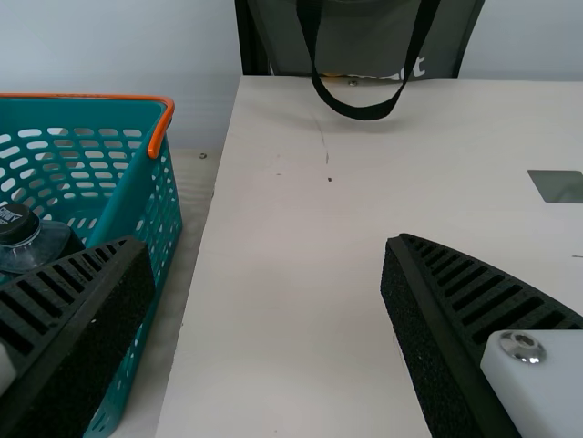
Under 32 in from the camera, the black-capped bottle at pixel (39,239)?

yes

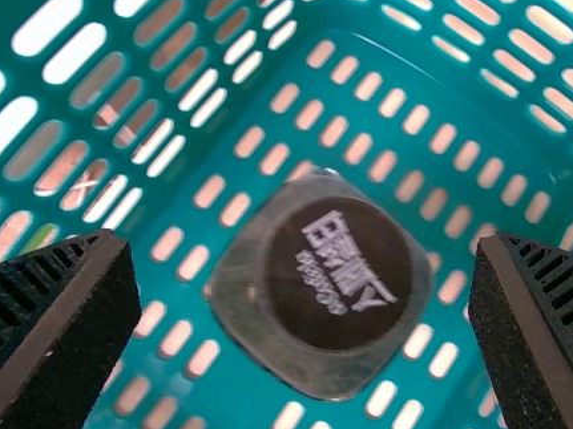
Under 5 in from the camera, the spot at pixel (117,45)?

no

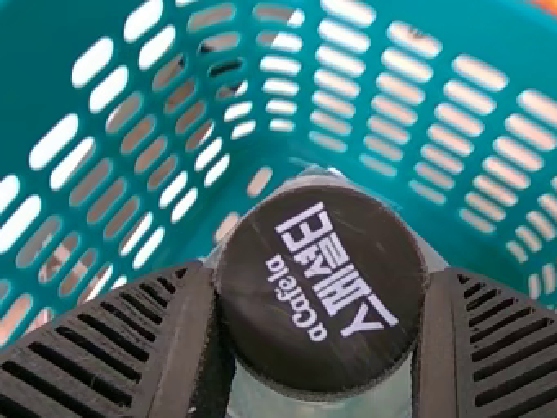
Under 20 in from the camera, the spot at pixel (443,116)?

yes

